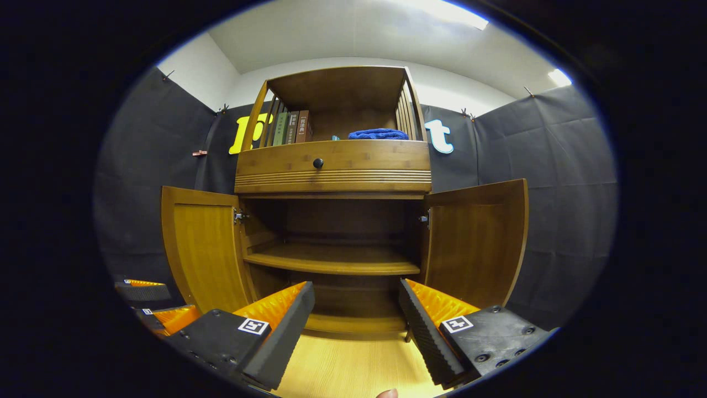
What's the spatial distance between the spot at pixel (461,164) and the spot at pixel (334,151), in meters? 1.011
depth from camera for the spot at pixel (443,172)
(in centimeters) 104.2
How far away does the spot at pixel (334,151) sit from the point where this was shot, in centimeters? 44.2
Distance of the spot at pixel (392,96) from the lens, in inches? 28.0
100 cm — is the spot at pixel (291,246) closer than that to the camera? yes
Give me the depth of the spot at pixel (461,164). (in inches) 41.3
